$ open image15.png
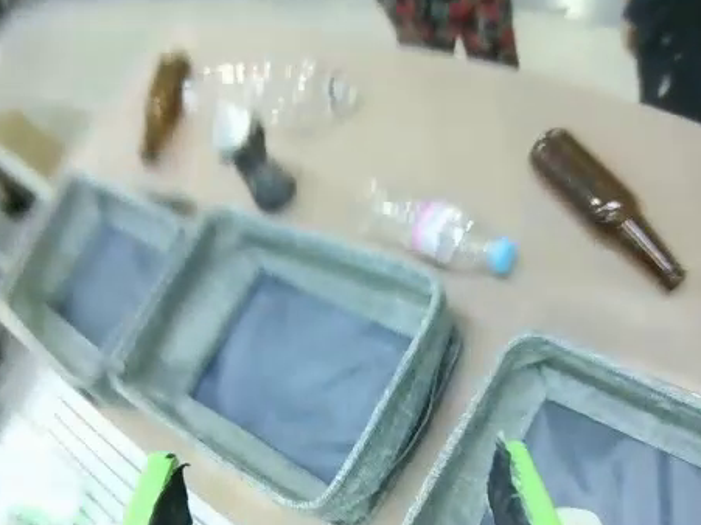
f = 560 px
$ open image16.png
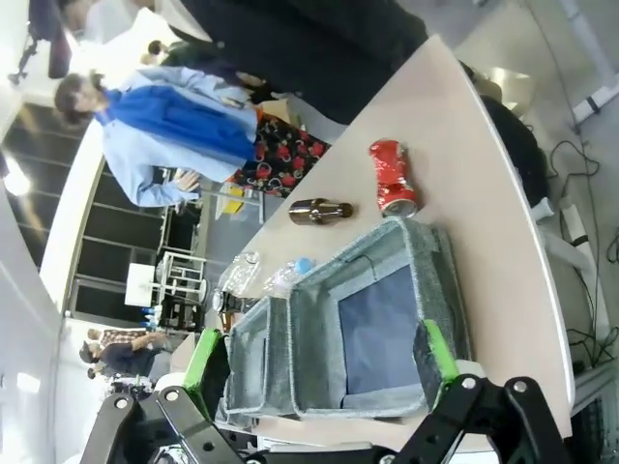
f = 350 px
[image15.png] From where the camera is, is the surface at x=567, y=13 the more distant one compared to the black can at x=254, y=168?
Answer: yes
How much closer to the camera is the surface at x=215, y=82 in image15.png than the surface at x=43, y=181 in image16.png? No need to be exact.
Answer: 3.42 m
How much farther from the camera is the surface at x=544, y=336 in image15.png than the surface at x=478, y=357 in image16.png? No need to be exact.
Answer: 0.06 m
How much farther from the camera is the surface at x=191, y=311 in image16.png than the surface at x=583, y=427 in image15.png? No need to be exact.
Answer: 4.58 m
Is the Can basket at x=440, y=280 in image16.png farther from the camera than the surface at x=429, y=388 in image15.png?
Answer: no
